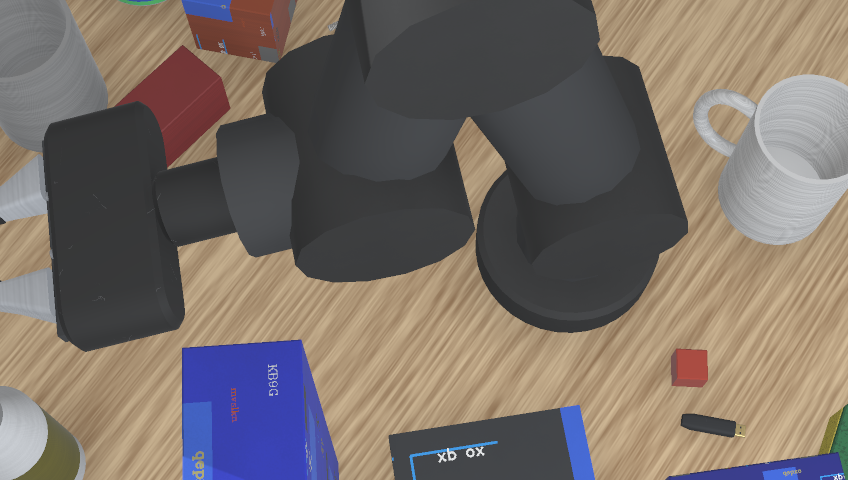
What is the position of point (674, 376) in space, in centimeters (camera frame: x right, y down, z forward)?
(16.3, 8.9, 83.0)

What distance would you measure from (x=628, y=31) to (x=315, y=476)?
476mm

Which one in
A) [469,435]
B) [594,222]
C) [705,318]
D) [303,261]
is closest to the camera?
[303,261]

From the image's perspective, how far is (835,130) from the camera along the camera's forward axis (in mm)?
841

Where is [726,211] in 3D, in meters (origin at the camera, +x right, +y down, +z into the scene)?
(0.209, -0.020, 0.879)

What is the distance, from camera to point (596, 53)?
1.976 feet

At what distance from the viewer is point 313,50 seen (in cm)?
64.1

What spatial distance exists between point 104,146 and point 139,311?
9.6cm

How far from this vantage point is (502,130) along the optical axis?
599mm

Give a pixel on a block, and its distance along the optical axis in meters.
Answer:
(689, 368), 0.823 meters

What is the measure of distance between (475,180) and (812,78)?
23.5 cm

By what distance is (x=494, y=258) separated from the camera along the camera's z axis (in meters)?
0.834

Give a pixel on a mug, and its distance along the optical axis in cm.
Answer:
(796, 142), 88.4 cm

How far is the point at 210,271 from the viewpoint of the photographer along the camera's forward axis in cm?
86.8

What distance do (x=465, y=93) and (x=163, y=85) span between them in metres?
0.403

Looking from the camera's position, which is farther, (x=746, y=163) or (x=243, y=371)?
(x=746, y=163)

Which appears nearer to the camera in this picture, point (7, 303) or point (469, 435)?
point (7, 303)

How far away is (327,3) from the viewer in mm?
944

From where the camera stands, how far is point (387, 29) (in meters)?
0.465
